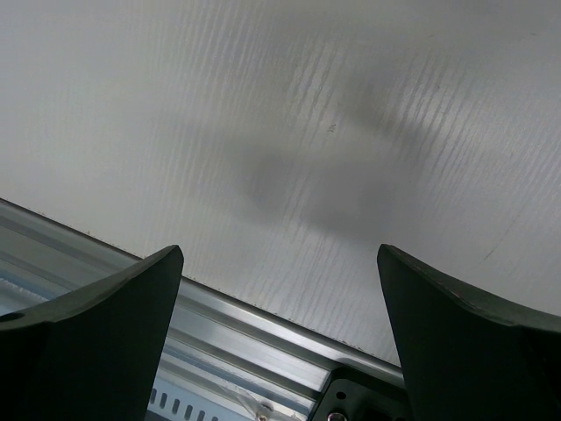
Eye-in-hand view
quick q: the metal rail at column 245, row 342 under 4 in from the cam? No.
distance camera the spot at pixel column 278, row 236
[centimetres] Looks like 20.3 cm.
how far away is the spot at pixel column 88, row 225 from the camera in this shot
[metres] It's about 0.232 m away.
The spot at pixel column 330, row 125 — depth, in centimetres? Estimated at 17.7 cm.
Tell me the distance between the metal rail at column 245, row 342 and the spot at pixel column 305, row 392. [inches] I'd say 2.1 in.
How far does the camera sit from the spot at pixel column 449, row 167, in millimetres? Somewhere near 171 mm.
